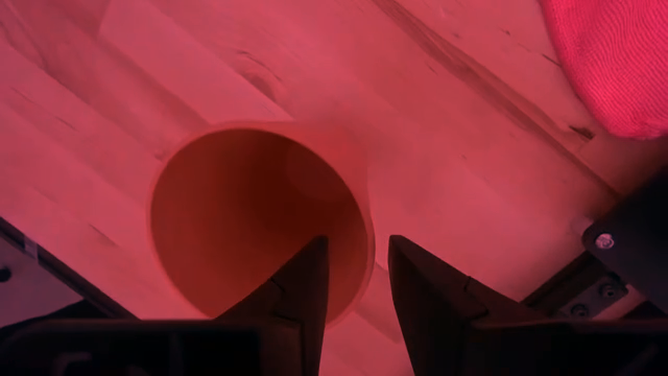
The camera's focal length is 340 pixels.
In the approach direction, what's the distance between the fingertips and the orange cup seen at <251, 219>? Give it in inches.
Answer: ~2.7 inches
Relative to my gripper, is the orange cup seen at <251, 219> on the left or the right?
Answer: left
